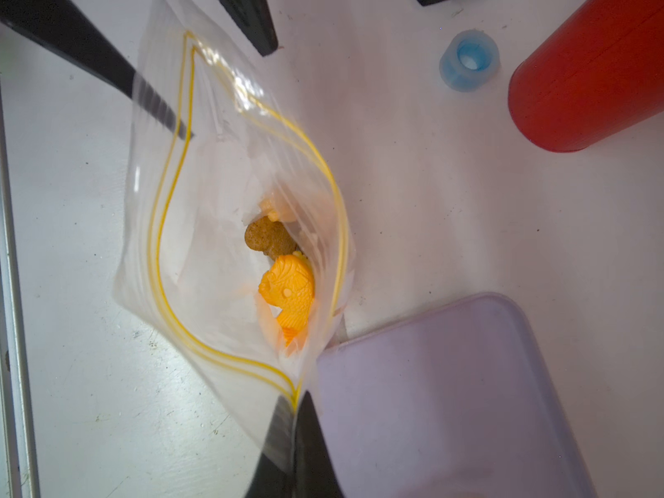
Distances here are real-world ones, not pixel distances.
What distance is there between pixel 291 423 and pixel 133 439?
0.25 m

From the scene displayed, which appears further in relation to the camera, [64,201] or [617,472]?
[617,472]

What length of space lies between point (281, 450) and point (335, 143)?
10.49 inches

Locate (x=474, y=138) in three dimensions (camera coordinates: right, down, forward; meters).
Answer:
(0.146, -0.108, 0.312)

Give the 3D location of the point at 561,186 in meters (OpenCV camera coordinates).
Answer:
(0.235, -0.060, 0.320)

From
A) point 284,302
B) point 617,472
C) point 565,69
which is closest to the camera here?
point 284,302

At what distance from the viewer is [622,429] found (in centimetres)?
29.6

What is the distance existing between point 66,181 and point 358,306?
30.9 cm

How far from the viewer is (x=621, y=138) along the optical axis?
338mm

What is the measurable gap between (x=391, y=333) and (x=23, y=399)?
34.0cm

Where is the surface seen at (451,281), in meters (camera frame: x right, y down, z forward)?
(0.115, 0.030, 0.289)

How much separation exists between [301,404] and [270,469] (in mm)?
23

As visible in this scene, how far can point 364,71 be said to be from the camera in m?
0.30

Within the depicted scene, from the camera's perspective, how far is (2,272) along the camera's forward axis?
0.742 ft

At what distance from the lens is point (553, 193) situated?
318mm

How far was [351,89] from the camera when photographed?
0.30 m

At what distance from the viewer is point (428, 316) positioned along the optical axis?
281mm

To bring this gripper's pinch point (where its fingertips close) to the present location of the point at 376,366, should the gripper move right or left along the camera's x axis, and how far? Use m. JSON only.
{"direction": "right", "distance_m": 0.051}

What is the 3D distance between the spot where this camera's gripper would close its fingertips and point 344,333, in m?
0.18

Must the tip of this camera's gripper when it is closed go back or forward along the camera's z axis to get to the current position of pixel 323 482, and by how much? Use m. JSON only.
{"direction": "back", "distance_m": 0.034}

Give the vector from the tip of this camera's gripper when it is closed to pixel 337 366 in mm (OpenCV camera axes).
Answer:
(14, 52, 168)

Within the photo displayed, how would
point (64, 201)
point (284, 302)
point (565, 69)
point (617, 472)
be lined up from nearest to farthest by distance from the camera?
point (284, 302), point (64, 201), point (565, 69), point (617, 472)

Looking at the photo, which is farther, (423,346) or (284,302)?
(423,346)

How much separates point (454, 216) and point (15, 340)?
0.43m

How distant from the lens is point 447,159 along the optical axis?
12.01 inches

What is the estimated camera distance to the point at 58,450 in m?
0.22

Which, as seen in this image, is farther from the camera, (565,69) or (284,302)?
(565,69)
